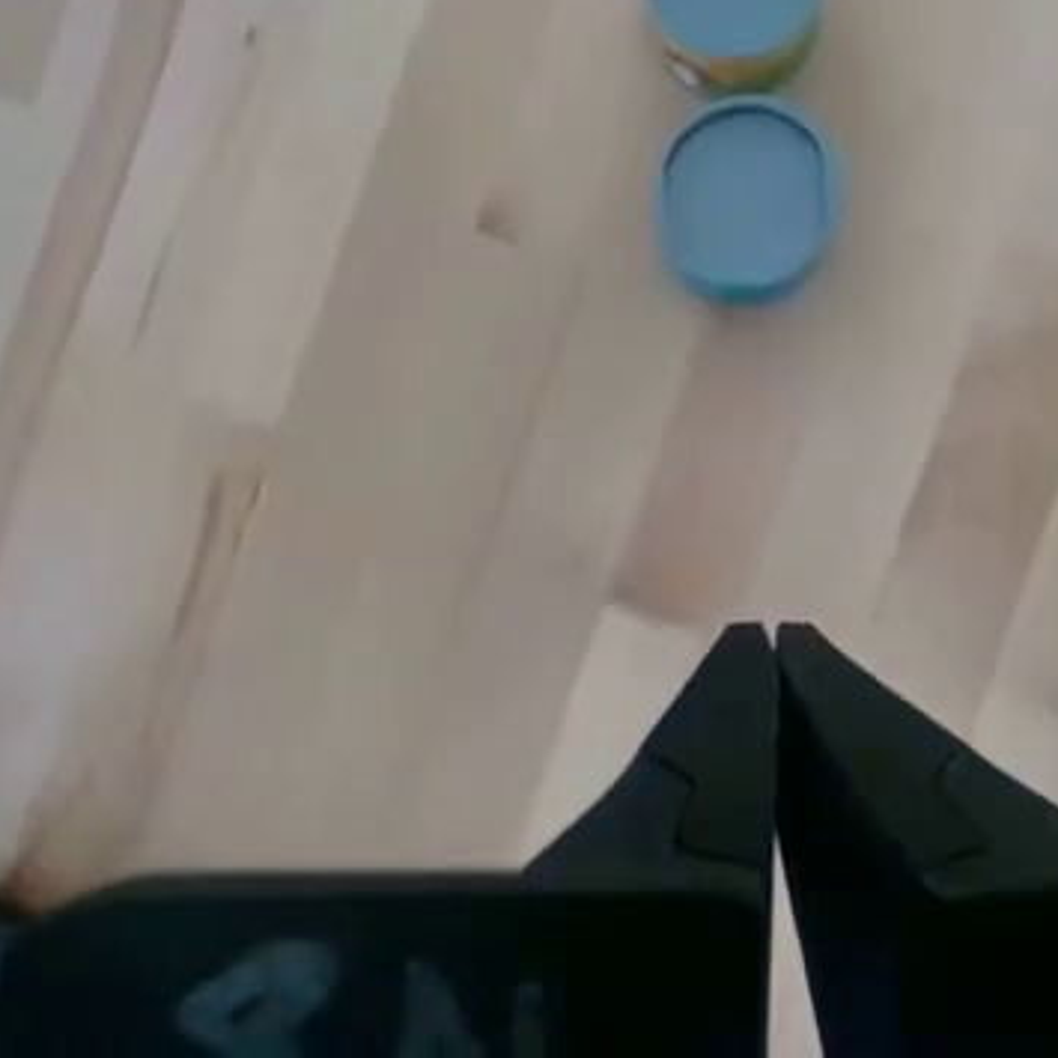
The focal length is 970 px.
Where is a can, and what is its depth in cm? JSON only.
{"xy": [737, 31], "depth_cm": 33.5}
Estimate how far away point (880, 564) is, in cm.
35.4
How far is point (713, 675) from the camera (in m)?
0.09
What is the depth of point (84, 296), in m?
0.38
